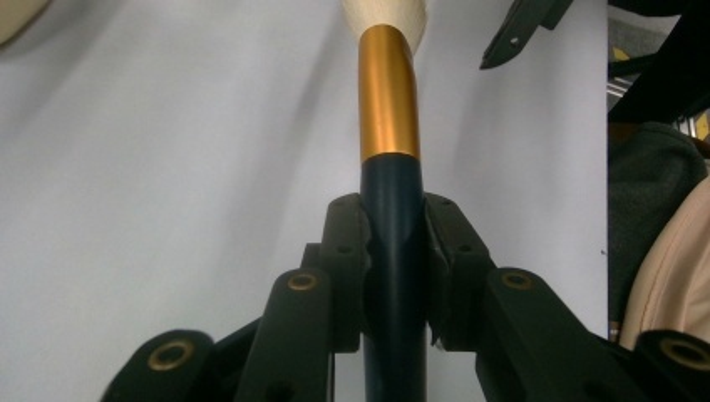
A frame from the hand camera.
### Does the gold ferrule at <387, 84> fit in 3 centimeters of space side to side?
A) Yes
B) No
A

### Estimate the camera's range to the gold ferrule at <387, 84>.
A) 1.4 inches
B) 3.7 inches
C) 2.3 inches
B

